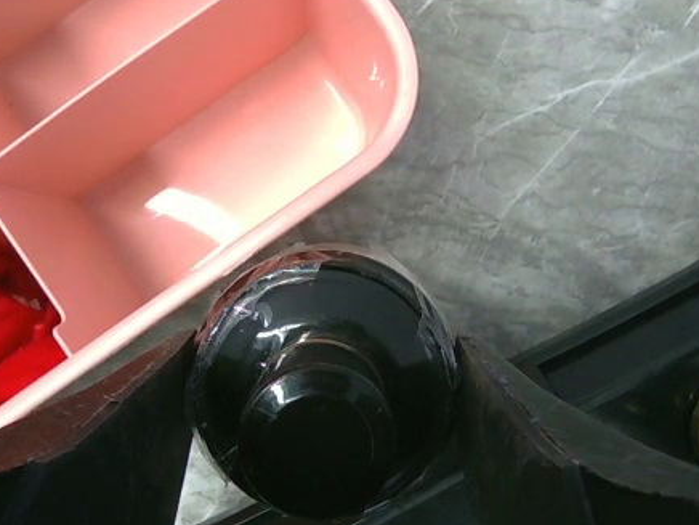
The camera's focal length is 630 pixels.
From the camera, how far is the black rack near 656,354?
Approx. 7.8 in.

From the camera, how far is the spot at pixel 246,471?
Approx. 4.2 in.

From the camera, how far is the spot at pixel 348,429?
Approx. 4.0 in.

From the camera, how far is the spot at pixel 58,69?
Approx. 9.3 in.

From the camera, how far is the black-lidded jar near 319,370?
Approx. 4.1 in.

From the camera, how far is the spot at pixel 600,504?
Approx. 2.4 in.

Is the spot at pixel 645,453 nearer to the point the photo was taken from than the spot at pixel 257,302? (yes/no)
Yes.

